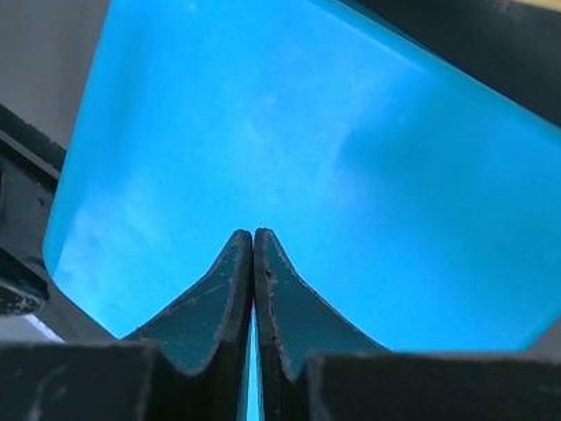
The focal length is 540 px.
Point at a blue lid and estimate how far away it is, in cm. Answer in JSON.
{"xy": [250, 104], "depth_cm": 18.5}
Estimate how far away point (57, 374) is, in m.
0.03
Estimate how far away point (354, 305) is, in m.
0.19
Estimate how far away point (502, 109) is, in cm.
14.9
